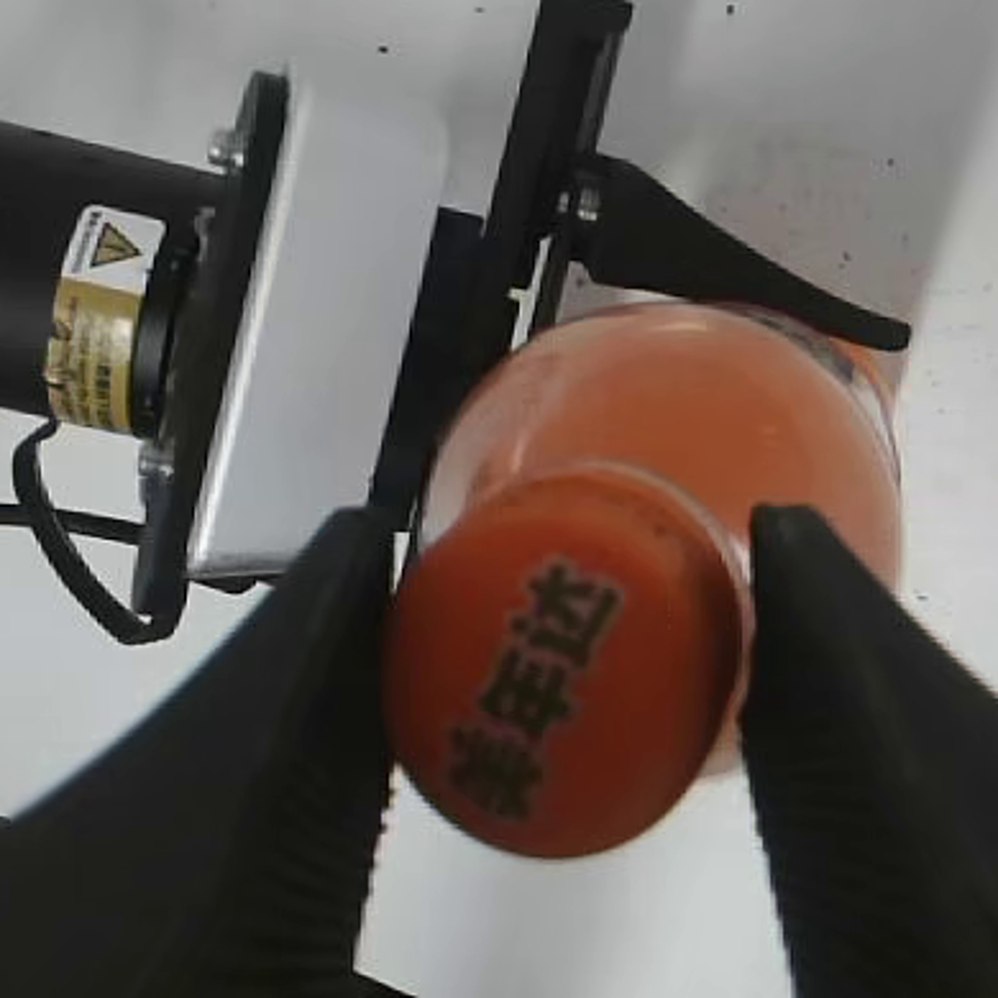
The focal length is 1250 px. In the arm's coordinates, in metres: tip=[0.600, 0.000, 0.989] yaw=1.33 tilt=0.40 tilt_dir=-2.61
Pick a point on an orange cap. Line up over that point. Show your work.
Orange cap: at (564, 651)
Spot straight below the gripper: (577, 600)
Gap right in the image ≈ 0.005 m
Gap up in the image ≈ 0.004 m
Image right, in the arm's axes = (cos(yaw), sin(yaw)) = (cos(1.33), sin(1.33)) = (0.238, 0.971)
Image up, in the arm's axes = (-sin(yaw), cos(yaw)) = (-0.971, 0.238)
Move = gap right × image right + gap up × image up = 0.005 × (0.238, 0.971) + 0.004 × (-0.971, 0.238) = (-0.003, 0.006) m
Goal = tip + move = (0.600, 0.000) + (-0.003, 0.006) = (0.597, 0.006) m
Length of the move = √((-0.003)² + 0.006²) = 0.007 m
Lined up already (within 0.02 m)? 0.007 < 0.02, so yes
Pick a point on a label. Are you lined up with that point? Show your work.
Label: at (113, 244)
Spot straight below the gripper: (577, 600)
Gap right in the image ≈ -0.109 m
Gap up in the image ≈ 0.028 m
Image right, in the arm's axes = (cos(yaw), sin(yaw)) = (cos(1.33), sin(1.33)) = (0.238, 0.971)
Image up, in the arm's axes = (-sin(yaw), cos(yaw)) = (-0.971, 0.238)
Move = gap right × image right + gap up × image up = -0.109 × (0.238, 0.971) + 0.028 × (-0.971, 0.238) = (-0.053, -0.099) m
Goal = tip + move = (0.600, 0.000) + (-0.053, -0.099) = (0.547, -0.099) m
Length of the move = √((-0.053)² + (-0.099)²) = 0.112 m
Lined up (within 0.02 m)? 0.112 ≥ 0.02, so no
